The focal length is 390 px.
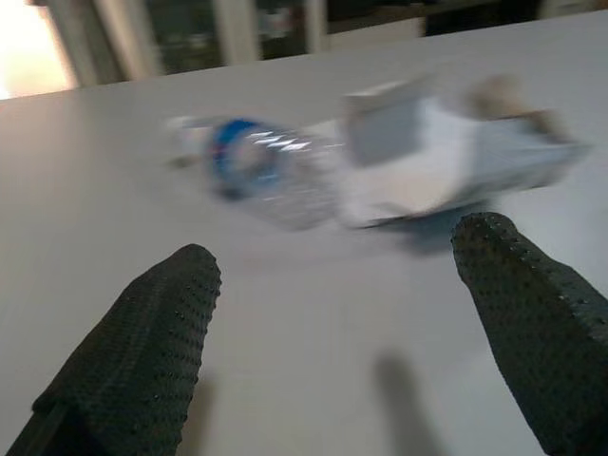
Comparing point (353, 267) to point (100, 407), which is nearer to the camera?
point (100, 407)

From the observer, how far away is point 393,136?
265mm

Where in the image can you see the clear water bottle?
(261, 170)

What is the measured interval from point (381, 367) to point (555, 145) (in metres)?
0.121

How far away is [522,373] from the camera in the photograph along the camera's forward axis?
0.238 feet

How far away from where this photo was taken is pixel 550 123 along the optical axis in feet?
0.535

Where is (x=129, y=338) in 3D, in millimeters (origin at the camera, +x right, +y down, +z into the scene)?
(-29, 18, 62)

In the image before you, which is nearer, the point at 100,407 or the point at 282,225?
the point at 100,407

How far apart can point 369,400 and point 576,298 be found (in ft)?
0.314

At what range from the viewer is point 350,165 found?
0.873ft

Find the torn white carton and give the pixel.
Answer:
(447,158)

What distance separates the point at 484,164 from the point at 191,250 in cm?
13.0

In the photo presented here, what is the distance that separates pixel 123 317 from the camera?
0.216 feet

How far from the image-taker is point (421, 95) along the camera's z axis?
26.1 cm

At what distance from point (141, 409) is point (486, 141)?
0.504 ft

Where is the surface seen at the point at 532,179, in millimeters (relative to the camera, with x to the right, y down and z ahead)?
(107, -23, 183)

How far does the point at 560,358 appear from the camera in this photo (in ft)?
0.206

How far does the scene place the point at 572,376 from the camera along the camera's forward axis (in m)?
0.060

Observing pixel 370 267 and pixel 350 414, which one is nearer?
pixel 350 414
